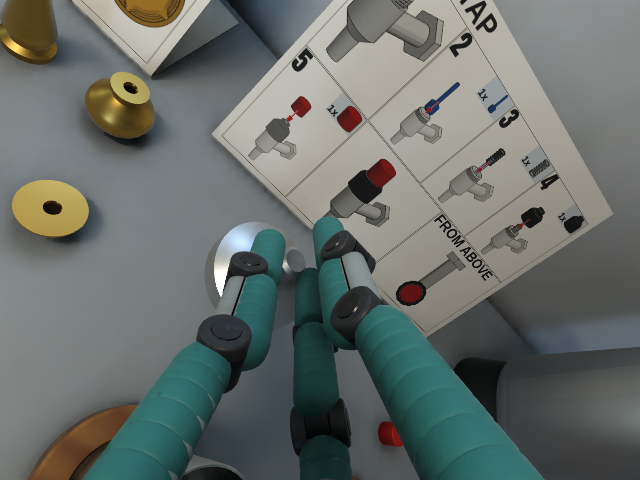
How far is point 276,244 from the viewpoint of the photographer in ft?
0.515

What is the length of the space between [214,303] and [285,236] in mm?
58

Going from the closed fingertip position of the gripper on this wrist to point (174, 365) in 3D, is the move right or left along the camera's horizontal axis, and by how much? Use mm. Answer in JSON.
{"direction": "left", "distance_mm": 27}

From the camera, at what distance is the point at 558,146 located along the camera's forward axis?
0.407m

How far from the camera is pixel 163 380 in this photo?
79 millimetres

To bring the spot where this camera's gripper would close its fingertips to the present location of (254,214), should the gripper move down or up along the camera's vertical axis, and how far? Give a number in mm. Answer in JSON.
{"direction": "up", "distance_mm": 40}

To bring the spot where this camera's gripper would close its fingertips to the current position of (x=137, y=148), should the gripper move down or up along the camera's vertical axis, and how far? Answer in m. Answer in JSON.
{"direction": "up", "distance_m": 0.098}

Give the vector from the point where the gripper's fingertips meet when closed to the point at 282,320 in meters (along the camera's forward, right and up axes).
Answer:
(0.022, -0.012, -0.033)

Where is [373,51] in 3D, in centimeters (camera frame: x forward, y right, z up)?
(35.5, 5.5, 19.5)

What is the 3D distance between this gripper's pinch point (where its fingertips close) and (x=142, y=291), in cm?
19.3

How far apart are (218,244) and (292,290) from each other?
1.86 inches

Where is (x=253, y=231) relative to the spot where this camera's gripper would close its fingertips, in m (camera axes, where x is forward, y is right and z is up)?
(0.025, -0.029, 0.015)

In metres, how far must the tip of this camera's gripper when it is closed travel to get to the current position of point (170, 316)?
0.190

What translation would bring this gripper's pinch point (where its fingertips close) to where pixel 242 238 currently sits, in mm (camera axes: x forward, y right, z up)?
(19, -34, 12)

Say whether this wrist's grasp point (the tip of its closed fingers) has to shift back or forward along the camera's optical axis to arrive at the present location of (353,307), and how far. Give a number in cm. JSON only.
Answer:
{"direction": "back", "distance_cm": 7.5}

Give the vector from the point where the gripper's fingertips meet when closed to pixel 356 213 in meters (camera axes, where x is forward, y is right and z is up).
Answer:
(0.269, 0.054, 0.044)

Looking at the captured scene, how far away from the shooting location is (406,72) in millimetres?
365

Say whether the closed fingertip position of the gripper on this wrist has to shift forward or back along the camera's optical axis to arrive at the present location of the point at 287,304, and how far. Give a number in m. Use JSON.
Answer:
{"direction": "forward", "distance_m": 0.023}

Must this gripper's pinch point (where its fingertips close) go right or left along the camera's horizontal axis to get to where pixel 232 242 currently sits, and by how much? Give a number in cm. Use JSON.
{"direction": "left", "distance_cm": 3.8}
